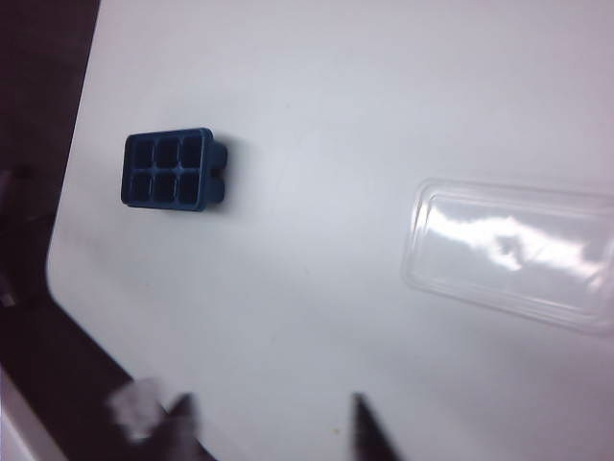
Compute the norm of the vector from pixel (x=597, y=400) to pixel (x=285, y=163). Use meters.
Straight line: 0.248 m.
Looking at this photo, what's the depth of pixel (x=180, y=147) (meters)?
Depth: 0.359 m.
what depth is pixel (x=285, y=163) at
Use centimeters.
34.4 cm.
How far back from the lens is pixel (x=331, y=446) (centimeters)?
About 30.6 cm.
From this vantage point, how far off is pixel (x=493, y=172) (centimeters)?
Somewhere near 25.3 cm.
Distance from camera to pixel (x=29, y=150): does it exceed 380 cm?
No.
